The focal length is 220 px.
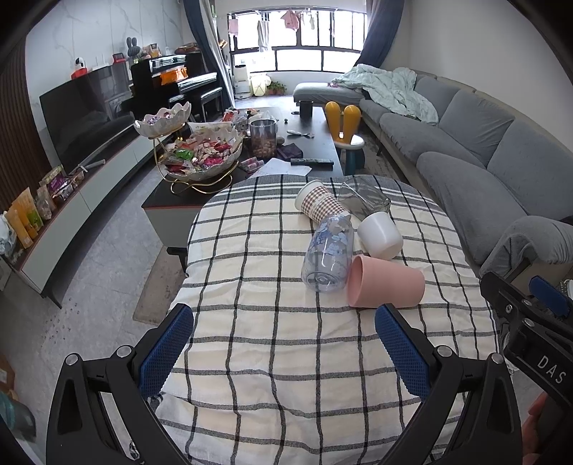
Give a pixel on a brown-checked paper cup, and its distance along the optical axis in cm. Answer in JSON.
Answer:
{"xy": [319, 202], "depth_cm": 38.9}

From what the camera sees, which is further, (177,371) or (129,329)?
(129,329)

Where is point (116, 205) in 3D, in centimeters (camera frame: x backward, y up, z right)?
(-138.2, 30.4, -135.6)

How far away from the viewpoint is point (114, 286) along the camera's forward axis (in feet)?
2.94

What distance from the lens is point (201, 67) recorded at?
236.5 cm

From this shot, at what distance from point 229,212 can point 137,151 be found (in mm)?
1677

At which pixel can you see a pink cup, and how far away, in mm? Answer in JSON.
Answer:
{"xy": [385, 286], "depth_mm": 266}

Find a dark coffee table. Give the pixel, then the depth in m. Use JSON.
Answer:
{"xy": [321, 143], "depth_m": 0.928}

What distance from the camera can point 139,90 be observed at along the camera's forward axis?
1.54 metres

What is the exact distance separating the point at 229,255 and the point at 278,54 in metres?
4.84

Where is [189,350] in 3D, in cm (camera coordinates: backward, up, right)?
(-26.7, -15.4, -13.6)

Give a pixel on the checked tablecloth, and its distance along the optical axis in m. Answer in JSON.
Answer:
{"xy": [272, 340], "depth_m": 0.282}

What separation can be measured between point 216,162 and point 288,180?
26.3 centimetres

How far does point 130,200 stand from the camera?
141.6 centimetres

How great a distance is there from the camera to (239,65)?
3.37m

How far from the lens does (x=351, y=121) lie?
1.14 metres

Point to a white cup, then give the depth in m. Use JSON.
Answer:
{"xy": [381, 234], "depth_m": 0.335}

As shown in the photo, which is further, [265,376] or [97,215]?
[97,215]

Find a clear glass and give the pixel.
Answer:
(365, 200)

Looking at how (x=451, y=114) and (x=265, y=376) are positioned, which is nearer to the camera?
(x=265, y=376)

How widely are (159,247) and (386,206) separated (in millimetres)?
1114

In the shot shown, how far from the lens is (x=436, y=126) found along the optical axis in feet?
4.43

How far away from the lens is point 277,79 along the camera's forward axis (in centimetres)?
368.1
